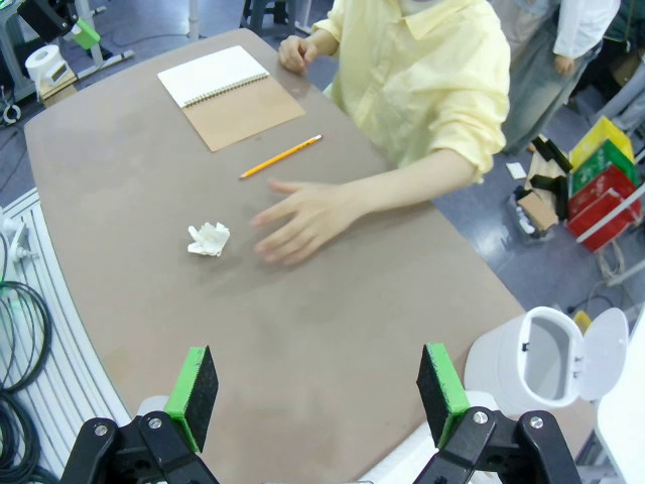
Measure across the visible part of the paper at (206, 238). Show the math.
True span ≈ 5.1 cm
Edges: (193, 237), (227, 240)
Span in the image = √((227 − 193)² + (240 − 237)²) = 34 px
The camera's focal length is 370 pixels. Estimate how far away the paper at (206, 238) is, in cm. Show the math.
Depth = focal length × true span / span in the image = 370 × 5.1 / 34 = 55.5 cm
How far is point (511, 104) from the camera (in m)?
1.79
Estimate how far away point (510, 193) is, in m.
1.99
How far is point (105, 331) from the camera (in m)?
0.44
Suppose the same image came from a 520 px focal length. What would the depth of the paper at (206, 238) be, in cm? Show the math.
Depth = focal length × true span / span in the image = 520 × 5.1 / 34 = 78.0 cm
